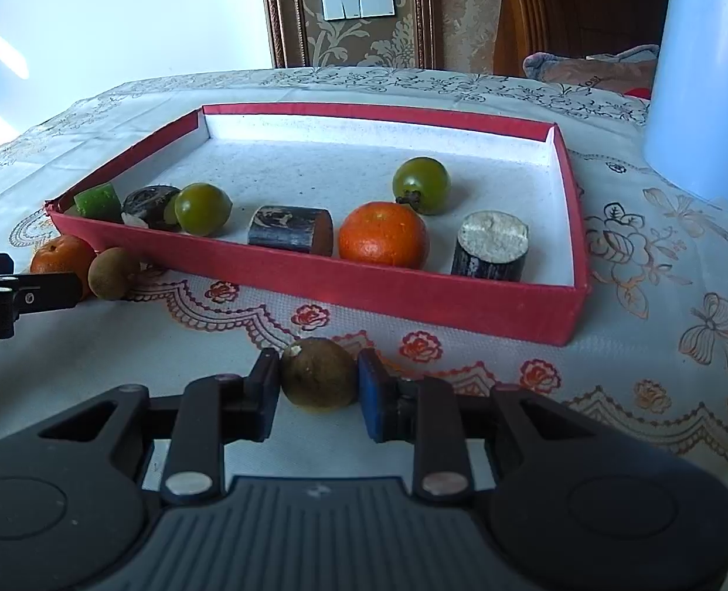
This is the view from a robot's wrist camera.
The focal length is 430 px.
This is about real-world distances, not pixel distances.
I'd like to know the distance between pixel (275, 92) and pixel (356, 385). -> roughly 46cm
What depth does the camera see pixel (199, 460) at? -> roughly 6cm
what is distance of pixel (89, 321) to the camera -> roughly 20cm
Taking depth into account, what's the distance between pixel (272, 218) and pixel (288, 136)? -> roughly 18cm
Tell me which of pixel (275, 92) and pixel (272, 218) sits nearer to the lens. -> pixel (272, 218)
Judging from the image, how far is pixel (89, 321) from pixel (199, 460)? -> roughly 18cm
What is the depth value of pixel (288, 136)? -> roughly 36cm
